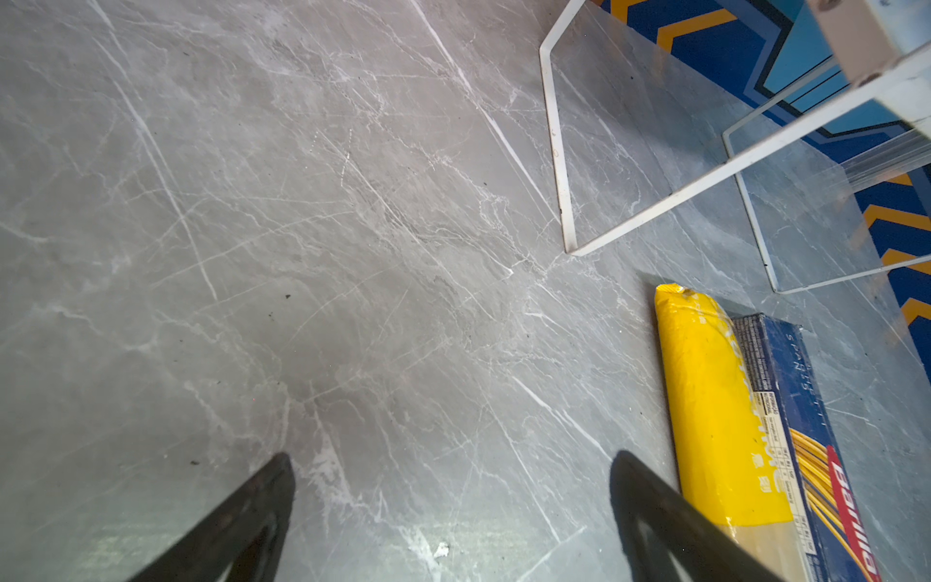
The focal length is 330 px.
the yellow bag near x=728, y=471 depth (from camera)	21.1 cm
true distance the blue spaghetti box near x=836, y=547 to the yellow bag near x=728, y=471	8.9 cm
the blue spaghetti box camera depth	21.5 cm
